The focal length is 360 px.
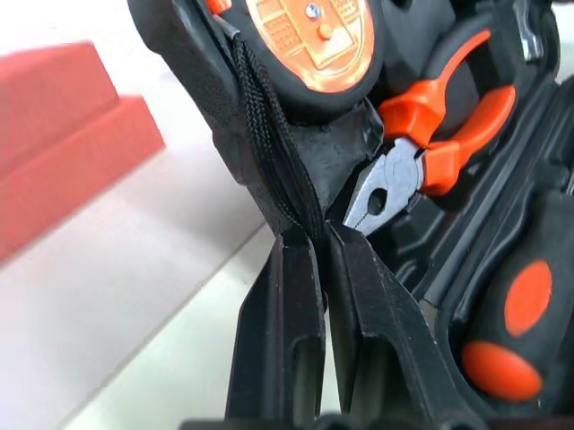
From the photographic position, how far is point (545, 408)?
0.326 feet

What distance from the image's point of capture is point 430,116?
0.126 m

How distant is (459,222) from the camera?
127 mm

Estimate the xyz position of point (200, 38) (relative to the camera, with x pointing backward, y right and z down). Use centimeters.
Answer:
(-7.4, -1.8, -3.8)

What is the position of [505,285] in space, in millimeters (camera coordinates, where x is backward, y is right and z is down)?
(-114, 71, 23)

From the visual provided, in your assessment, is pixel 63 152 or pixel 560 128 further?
pixel 63 152

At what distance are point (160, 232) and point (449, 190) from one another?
0.148 meters

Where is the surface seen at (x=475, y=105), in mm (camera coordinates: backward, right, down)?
(-159, 85, -50)

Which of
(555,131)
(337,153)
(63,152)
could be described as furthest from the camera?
(63,152)

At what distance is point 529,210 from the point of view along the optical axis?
0.449ft

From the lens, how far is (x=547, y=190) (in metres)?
0.142

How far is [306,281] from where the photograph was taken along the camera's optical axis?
0.225 ft

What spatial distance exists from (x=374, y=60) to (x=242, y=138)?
0.054 metres

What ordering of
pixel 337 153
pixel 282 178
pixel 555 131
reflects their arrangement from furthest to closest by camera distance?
pixel 555 131
pixel 337 153
pixel 282 178

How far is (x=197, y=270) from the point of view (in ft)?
0.559

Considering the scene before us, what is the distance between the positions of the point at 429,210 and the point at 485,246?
0.076ft

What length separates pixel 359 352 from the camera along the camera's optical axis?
2.39 inches

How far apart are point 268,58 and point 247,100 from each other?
0.019m

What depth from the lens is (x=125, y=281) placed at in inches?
6.77

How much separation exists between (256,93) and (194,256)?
4.57 inches

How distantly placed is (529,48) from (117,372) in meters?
0.229

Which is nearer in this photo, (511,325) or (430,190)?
(511,325)
